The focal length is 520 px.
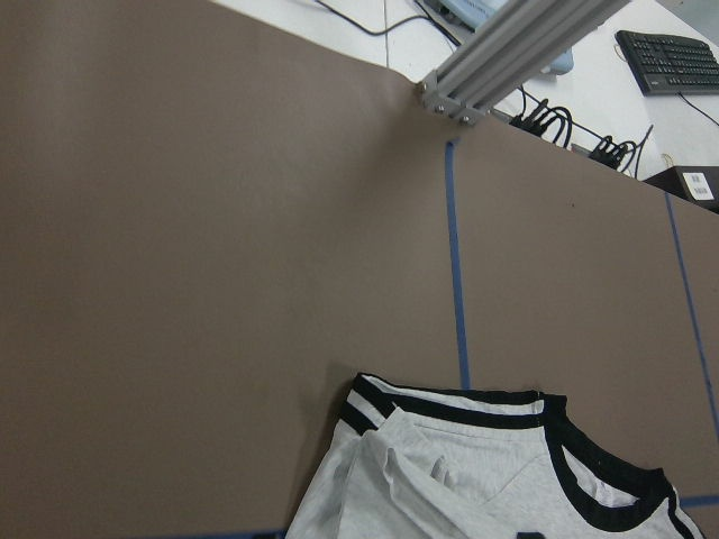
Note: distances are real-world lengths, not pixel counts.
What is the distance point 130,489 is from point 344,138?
304 millimetres

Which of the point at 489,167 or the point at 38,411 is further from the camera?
the point at 489,167

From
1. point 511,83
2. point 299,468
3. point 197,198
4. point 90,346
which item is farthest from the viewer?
point 511,83

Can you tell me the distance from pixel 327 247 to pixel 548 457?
0.267m

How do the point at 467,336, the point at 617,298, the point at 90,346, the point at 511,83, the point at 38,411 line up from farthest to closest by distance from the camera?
the point at 617,298 > the point at 511,83 > the point at 467,336 > the point at 90,346 > the point at 38,411

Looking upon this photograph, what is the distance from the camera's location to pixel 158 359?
31.3 centimetres

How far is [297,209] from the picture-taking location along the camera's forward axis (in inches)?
15.67

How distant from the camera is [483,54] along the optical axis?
1.452 feet

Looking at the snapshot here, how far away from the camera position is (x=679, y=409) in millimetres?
584

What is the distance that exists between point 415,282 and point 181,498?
0.775 feet

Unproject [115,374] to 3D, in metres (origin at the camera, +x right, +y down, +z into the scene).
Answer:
(-0.140, 0.058, 0.298)

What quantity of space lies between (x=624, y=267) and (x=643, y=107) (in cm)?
57.6

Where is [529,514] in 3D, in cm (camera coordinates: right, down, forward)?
(13.7, 19.6, 42.1)

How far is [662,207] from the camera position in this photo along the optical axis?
2.334ft

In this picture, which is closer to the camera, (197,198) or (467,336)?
(197,198)

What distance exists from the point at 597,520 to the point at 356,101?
1.405 feet

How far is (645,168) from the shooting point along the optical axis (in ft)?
3.102

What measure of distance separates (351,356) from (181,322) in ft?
0.402

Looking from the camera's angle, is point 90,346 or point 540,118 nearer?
point 90,346

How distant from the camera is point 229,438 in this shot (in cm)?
32.0

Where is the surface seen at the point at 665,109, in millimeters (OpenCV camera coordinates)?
(632, -338, 1078)

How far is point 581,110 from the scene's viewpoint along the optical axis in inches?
34.97

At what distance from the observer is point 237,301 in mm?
350
